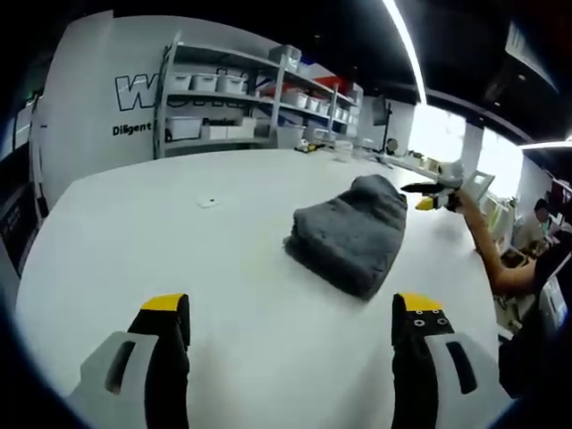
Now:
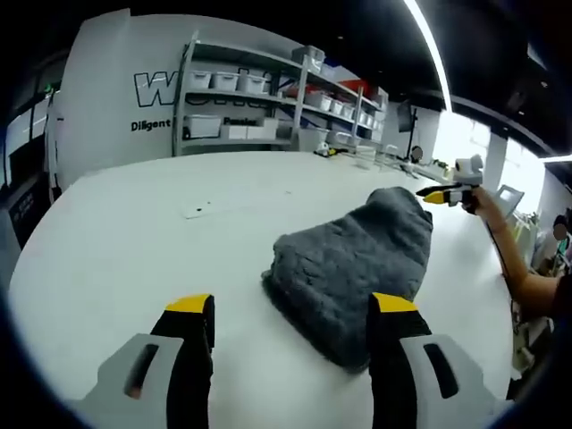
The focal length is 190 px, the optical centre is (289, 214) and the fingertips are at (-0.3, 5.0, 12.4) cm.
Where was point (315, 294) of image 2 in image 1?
[328, 243]
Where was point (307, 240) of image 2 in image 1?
[315, 212]
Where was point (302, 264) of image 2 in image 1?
[316, 226]
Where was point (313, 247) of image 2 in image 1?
[320, 216]
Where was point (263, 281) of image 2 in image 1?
[285, 245]
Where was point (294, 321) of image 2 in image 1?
[312, 265]
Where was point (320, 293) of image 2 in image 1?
[331, 243]
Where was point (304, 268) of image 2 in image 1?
[317, 228]
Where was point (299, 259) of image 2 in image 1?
[314, 222]
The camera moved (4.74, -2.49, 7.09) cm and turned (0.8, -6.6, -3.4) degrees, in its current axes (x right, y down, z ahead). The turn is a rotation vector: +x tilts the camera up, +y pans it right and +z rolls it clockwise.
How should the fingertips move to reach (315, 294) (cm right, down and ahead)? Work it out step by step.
Same point in image 1: (328, 243)
Lens distortion: too large to triangulate
Depth by eye ≈ 14.8 cm
Right of the camera ≈ 2.1 cm
Down from the camera ≈ 6.6 cm
From the fingertips = (right, down, depth) - fingertips = (2.1, 6.6, 14.8) - (-0.3, 5.0, 12.4) = (2.4, 1.6, 2.4) cm
Is that point where the fingertips would close? no
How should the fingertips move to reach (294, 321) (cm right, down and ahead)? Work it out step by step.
Same point in image 1: (312, 265)
Lens distortion: too large to triangulate
Depth by eye ≈ 15.7 cm
Right of the camera ≈ 0.4 cm
Down from the camera ≈ 9.9 cm
From the fingertips = (right, down, depth) - fingertips = (0.4, 9.9, 15.7) - (-0.3, 5.0, 12.4) = (0.7, 4.9, 3.3) cm
Is that point where the fingertips would close? no
